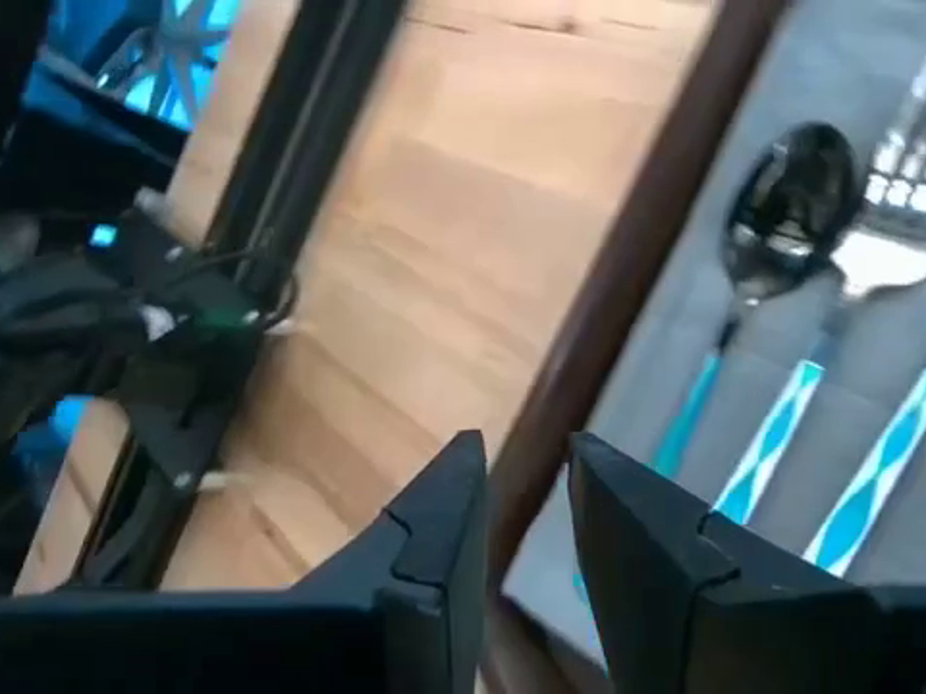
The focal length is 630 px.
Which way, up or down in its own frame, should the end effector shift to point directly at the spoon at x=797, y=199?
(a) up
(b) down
a
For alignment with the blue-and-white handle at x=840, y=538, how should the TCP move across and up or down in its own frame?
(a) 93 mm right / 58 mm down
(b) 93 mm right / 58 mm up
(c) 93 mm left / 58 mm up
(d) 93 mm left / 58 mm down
a
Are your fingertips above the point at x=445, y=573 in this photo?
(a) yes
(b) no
a
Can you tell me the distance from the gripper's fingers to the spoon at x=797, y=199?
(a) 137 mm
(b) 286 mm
a
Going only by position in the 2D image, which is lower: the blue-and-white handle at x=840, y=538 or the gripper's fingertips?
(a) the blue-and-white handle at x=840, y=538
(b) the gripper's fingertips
a
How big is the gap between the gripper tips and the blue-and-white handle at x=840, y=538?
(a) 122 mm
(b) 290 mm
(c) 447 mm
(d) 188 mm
a
